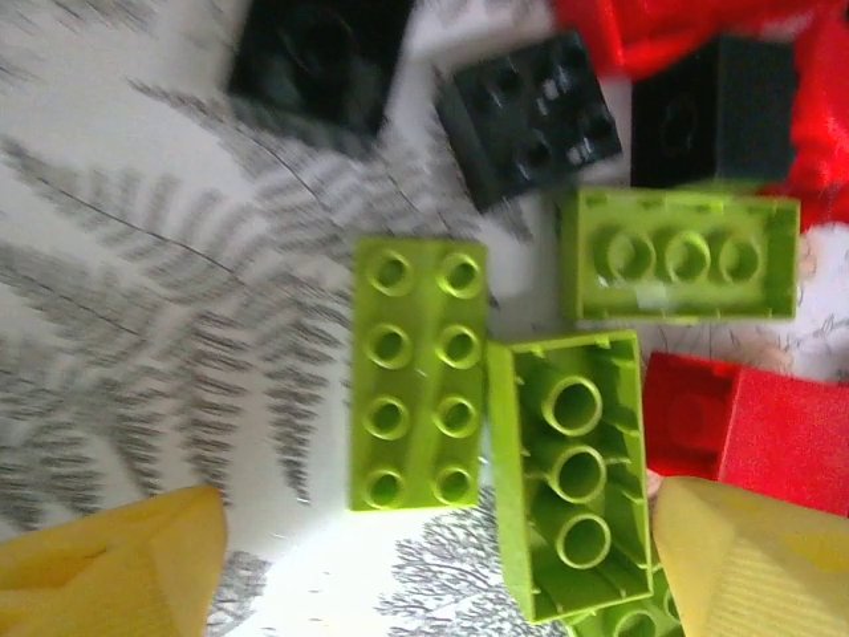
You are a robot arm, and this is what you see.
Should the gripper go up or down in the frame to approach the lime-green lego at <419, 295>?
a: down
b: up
b
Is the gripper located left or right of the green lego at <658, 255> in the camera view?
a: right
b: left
b
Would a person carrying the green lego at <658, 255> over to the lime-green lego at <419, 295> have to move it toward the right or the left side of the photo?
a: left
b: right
a
